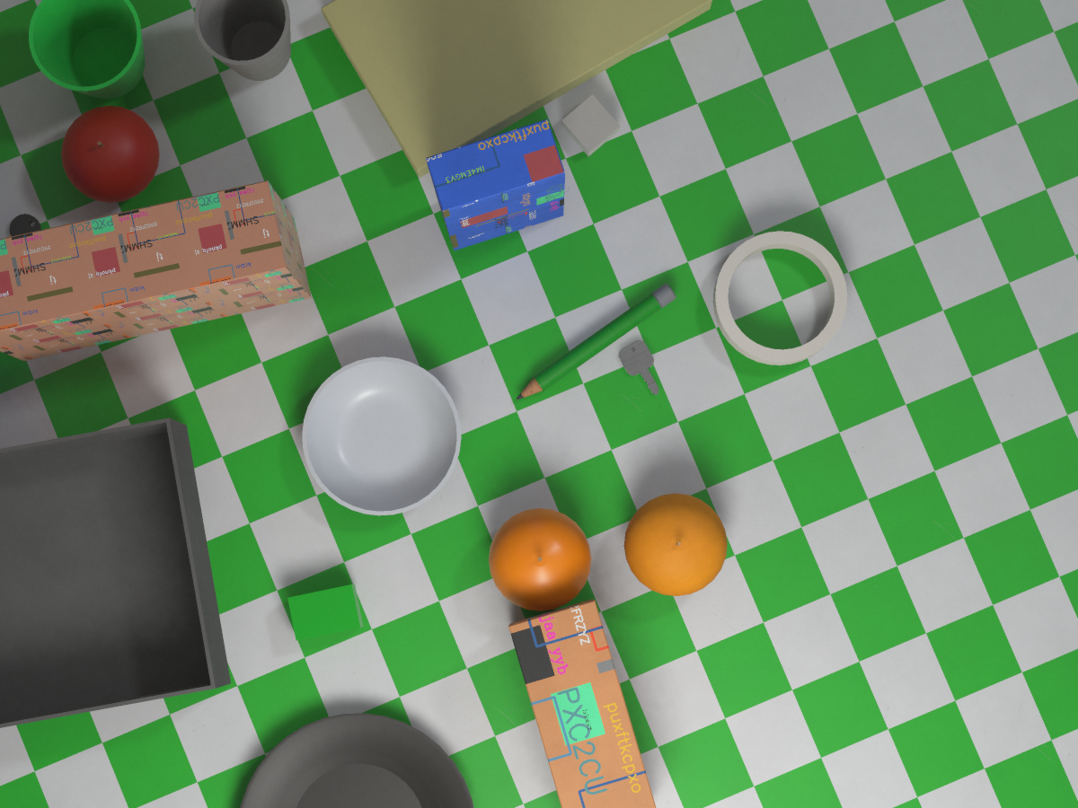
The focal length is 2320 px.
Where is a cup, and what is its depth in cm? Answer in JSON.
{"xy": [88, 45], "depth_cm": 168.8}
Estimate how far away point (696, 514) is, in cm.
160.5
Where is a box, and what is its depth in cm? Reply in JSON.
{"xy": [148, 271], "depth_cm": 151.7}
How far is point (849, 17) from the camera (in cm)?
169.1
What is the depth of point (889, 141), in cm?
168.4
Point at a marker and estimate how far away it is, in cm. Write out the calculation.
Position in the image: (599, 340)
Opposite edges: (516, 399), (672, 290)
Apparent size = √((672 - 516)² + (399 - 290)²) = 190 px
Physical size ≈ 13.6 cm
Depth = focal length × physical size / apparent size = 2320 × 13.6 / 190 = 166.1 cm
